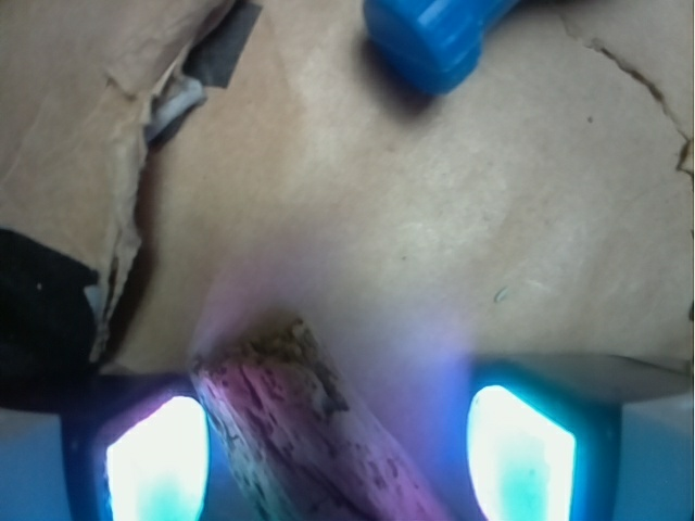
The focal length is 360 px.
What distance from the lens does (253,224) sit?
61mm

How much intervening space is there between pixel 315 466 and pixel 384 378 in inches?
0.78

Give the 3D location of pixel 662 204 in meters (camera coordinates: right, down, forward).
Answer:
(0.062, -0.011, 0.061)

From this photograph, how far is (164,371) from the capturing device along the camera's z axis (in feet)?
0.20

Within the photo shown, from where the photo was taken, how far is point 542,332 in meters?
0.06

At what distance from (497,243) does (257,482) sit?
61mm

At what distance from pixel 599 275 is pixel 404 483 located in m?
0.05

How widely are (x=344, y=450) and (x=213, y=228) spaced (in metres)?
0.04

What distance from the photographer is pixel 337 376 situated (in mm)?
63

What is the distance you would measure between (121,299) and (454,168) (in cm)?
6.2

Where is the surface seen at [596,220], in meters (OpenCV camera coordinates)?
(0.048, -0.008, 0.062)

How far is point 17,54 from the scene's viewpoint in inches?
2.16

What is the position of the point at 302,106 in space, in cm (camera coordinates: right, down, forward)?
(-0.5, -2.6, 5.9)

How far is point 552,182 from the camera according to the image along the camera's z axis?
6.1 cm

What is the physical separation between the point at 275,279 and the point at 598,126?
6.4cm

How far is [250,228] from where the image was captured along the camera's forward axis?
2.39 inches

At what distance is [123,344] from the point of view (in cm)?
6.2

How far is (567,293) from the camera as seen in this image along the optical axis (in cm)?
6.3
